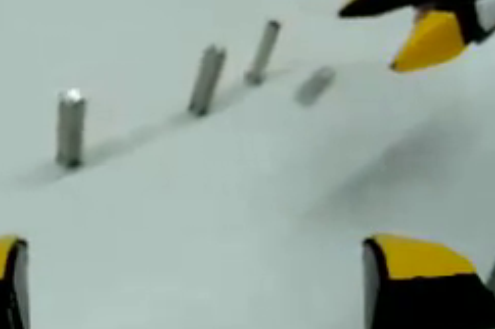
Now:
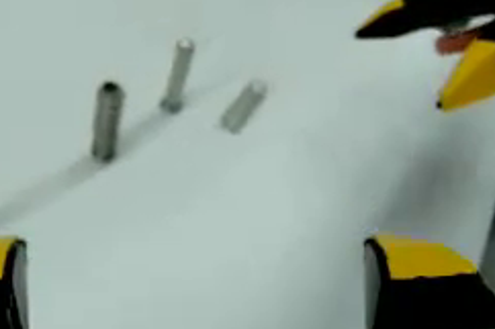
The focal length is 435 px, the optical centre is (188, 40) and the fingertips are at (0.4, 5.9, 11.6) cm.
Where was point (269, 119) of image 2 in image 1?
[334, 102]
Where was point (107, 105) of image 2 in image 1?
[208, 65]
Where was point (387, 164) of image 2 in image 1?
[433, 147]
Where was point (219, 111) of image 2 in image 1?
[294, 88]
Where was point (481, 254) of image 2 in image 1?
out of view
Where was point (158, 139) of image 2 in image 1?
[243, 104]
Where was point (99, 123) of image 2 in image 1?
[198, 82]
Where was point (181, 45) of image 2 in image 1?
[273, 21]
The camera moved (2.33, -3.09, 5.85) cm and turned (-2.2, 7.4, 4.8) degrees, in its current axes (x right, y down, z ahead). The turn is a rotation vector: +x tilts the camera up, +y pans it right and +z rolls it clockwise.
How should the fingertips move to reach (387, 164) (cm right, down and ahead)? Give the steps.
Same point in image 1: (433, 147)
Lens distortion: noticeable, but triangulation still works here
Corrected for the turn = (433, 147) rotated by (2.2, -7.4, -4.8) degrees = (369, 106)
Disparity in y = 106 - 164 = -58 px
Pixels from centre = 106 - 40 = 66 px
Depth = (focal length * move down - pixels from centre * move ahead) / disparity = (435 * (-3.09) - 66 * 5.85) / (-58) = (-1344.15 - 386.1) / (-58) = -1730.25 / (-58) = 29.8 cm
Right of the camera ≈ 15.2 cm
Down from the camera ≈ 9.4 cm
From the fingertips = (right, down, depth) - fingertips = (15.2, 9.4, 29.8) - (0.4, 5.9, 11.6) = (14.8, 3.5, 18.2) cm
If I closed now, would that point be between the fingertips? no
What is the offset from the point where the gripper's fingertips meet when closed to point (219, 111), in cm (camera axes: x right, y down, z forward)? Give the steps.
Same point in image 1: (294, 88)
Lens distortion: small
Corrected for the turn = (294, 88) rotated by (2.2, -7.4, -4.8) degrees = (239, 64)
Disparity in y = 64 - 111 = -47 px
Pixels from centre = 64 - 40 = 24 px
Depth = (focal length * move down - pixels from centre * move ahead) / disparity = (435 * (-3.09) - 24 * 5.85) / (-47) = (-1344.15 - 140.4) / (-47) = -1484.55 / (-47) = 31.6 cm
Right of the camera = (x - centre x) * depth / focal length = (219 - 188) * 31.6 / 435 = 2.3 cm
Down from the camera = (y - centre y) * depth / focal length = (111 - 40) * 31.6 / 435 = 5.2 cm
From the fingertips = (right, down, depth) - fingertips = (2.3, 5.2, 31.6) - (0.4, 5.9, 11.6) = (1.9, -0.7, 20.0) cm
If I closed now, would that point be between the fingertips? no
